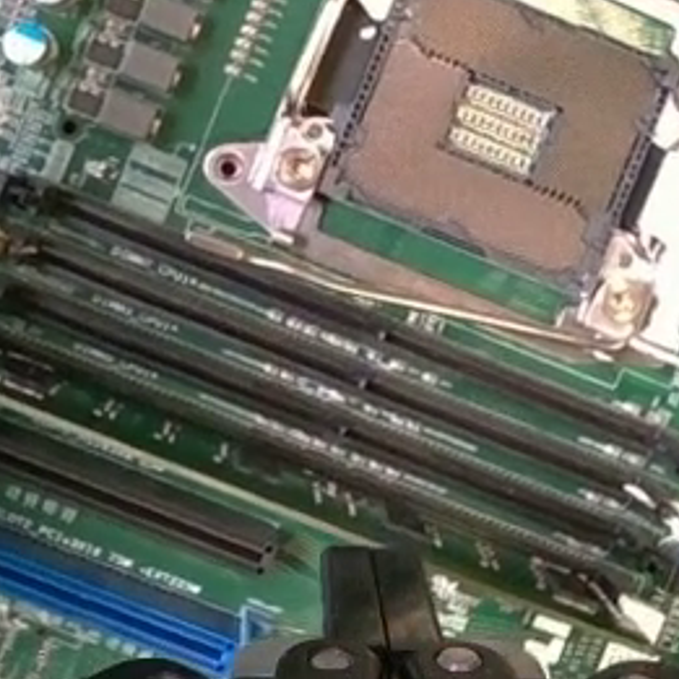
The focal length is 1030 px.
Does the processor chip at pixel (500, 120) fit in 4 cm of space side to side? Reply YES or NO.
NO

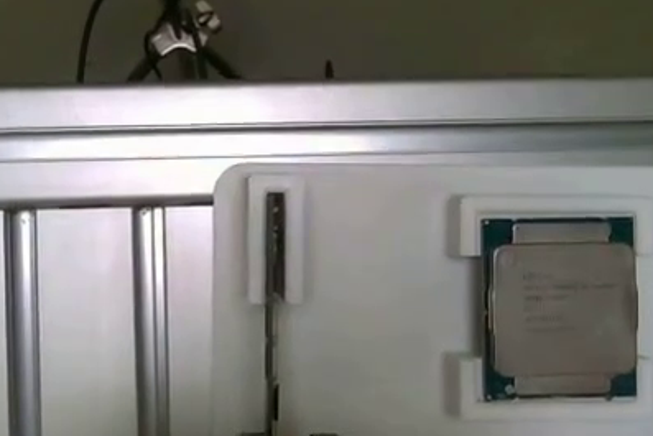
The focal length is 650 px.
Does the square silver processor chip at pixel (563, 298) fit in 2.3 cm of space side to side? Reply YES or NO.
NO

